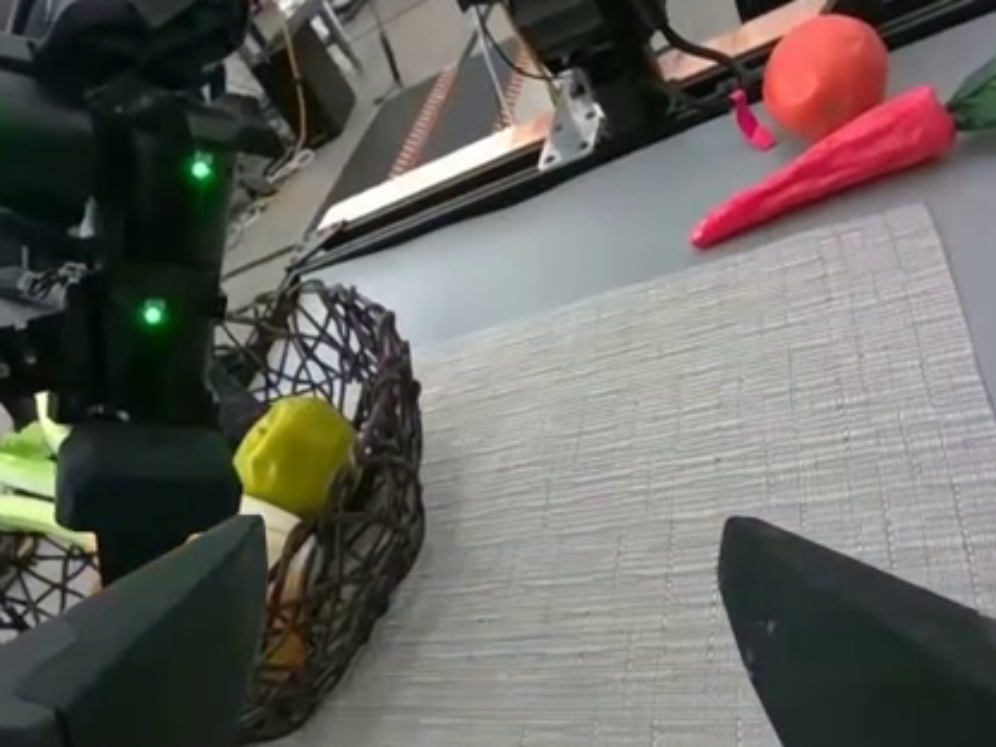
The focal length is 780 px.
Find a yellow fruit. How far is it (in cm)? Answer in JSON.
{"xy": [295, 453], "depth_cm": 44.2}
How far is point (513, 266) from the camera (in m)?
0.586
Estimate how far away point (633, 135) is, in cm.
60.5
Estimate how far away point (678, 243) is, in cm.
49.6
